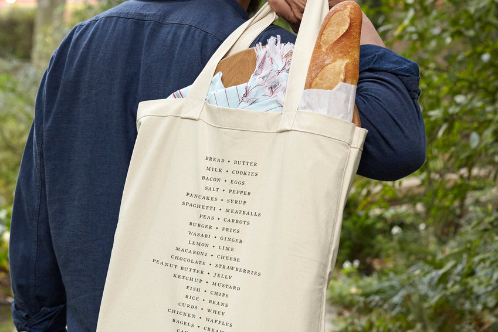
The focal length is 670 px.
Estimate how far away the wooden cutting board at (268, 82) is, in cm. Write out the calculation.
Opposite edges: (215, 70), (355, 90)
Actual size ~ 25.7 cm
Size in the image = sqrt((355 - 215)**2 + (90 - 70)**2) = 141 px
Depth = focal length * actual size / size in the image = 670 * 25.7 / 141 = 122.1 cm
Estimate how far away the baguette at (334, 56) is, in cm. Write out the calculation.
Opposite edges: (344, 1), (343, 120)
Actual size ~ 20.6 cm
Size in the image = sqrt((344 - 343)**2 + (120 - 1)**2) = 119 px
Depth = focal length * actual size / size in the image = 670 * 20.6 / 119 = 116.0 cm
